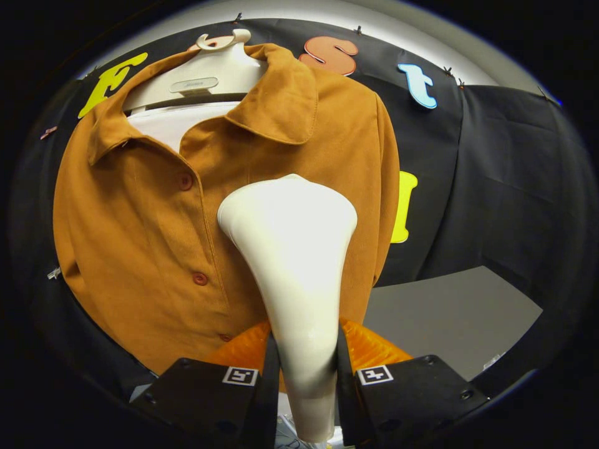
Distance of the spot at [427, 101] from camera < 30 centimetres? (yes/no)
no

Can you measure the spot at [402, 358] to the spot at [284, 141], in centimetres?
about 17.8 centimetres

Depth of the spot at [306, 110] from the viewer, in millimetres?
about 146 millimetres

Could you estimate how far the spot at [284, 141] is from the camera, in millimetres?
about 145 millimetres

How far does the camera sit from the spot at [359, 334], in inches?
about 4.1 inches

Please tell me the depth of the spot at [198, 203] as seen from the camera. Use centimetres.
about 14.9 centimetres

